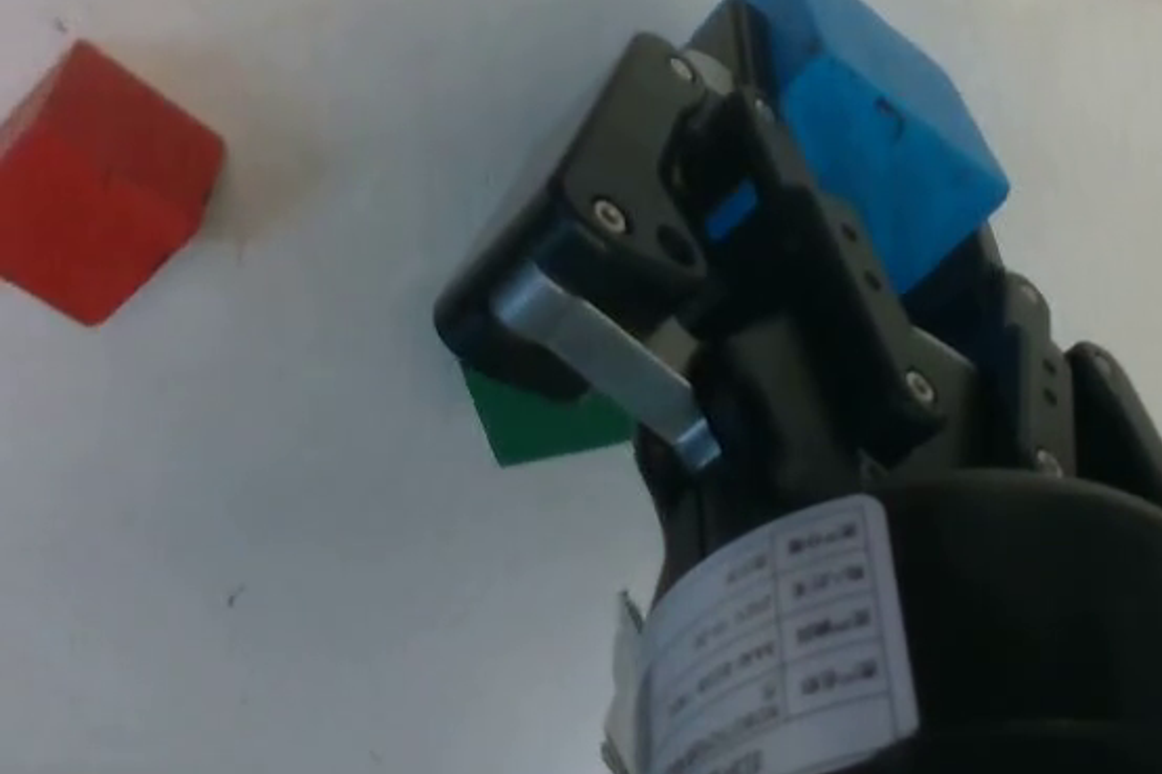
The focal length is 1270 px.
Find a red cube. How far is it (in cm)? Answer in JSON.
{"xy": [110, 168], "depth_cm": 33.4}
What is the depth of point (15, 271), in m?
0.348
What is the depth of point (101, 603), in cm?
50.6
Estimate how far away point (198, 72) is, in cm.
37.0
